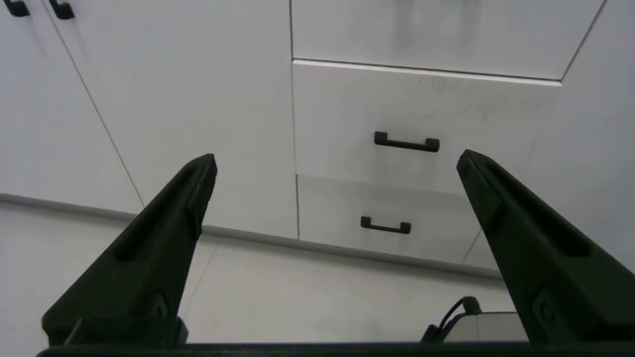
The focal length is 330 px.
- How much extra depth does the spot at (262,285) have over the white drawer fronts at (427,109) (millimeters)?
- approximately 296 mm
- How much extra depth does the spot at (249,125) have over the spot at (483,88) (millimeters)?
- approximately 120 mm
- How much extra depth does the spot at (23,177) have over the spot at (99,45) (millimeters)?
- approximately 279 mm
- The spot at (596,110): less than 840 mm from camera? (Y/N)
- Y
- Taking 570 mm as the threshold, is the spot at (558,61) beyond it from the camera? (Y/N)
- N
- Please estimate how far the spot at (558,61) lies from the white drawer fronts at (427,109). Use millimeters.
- approximately 170 mm
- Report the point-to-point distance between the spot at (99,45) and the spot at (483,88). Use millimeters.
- approximately 599 mm
